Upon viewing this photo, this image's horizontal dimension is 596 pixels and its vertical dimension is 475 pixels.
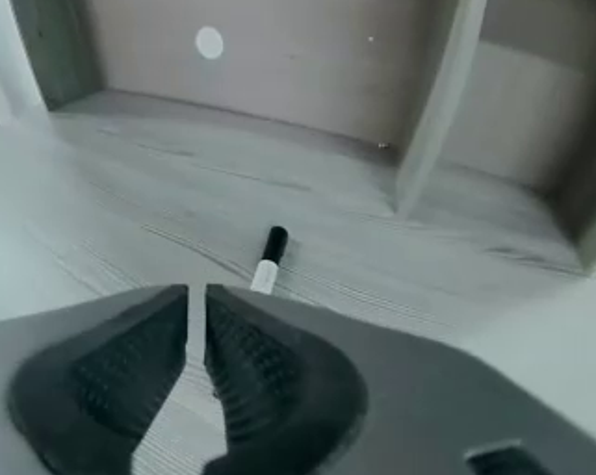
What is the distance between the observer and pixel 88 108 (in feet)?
1.217

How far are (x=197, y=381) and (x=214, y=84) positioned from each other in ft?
1.303

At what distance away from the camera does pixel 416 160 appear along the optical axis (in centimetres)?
26.9

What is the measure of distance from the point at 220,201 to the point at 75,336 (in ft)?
0.779

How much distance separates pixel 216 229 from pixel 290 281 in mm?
84

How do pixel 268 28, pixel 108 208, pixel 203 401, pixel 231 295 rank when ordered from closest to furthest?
pixel 231 295 < pixel 203 401 < pixel 108 208 < pixel 268 28

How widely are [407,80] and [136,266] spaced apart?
0.361 meters

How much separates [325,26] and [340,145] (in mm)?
155

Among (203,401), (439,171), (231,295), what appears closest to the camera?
(231,295)

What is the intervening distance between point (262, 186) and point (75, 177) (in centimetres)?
23.8

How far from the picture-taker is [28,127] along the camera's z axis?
1.033 feet

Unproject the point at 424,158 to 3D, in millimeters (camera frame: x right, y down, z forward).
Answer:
(116, -64, 253)

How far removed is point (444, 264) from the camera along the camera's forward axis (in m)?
0.276

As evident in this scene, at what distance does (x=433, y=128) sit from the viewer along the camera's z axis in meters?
0.232

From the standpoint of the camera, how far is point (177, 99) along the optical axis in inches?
16.37

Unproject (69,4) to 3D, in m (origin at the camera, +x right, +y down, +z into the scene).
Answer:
(-0.396, -0.416, 0.271)

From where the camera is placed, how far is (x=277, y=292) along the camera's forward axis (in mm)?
235

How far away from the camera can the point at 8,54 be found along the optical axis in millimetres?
434

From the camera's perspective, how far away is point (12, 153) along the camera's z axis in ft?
0.885

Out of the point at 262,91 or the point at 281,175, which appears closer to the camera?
the point at 281,175

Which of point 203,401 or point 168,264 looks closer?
point 203,401

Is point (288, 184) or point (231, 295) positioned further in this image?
point (288, 184)

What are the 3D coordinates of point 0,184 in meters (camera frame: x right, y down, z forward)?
(-0.383, -0.042, 0.231)
